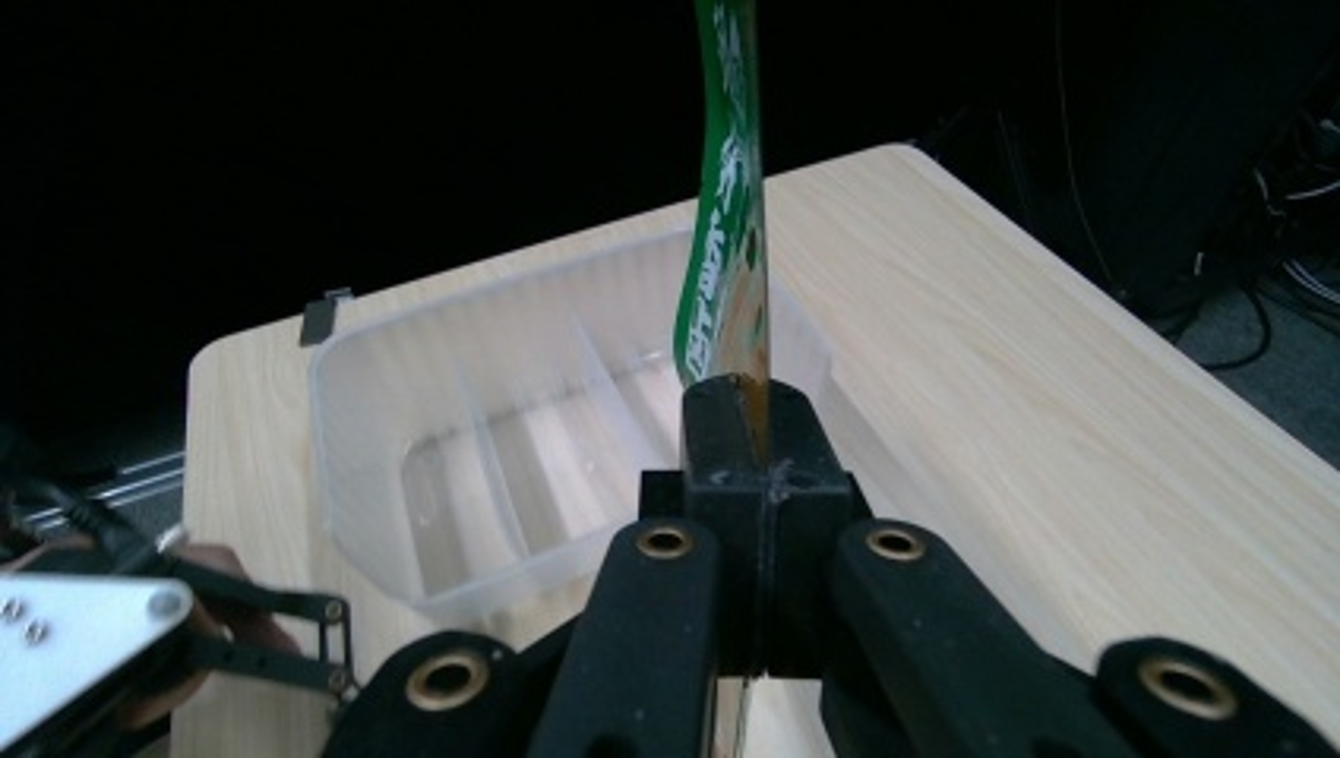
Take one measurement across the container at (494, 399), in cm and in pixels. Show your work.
Actual span: about 16.0 cm
Edge pixels: (480, 290), (571, 579)
Apparent span = sqrt((571 - 480)^2 + (579 - 290)^2) = 303 px
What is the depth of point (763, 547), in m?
0.078
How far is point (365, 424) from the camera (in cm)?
37.5
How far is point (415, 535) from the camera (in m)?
0.375
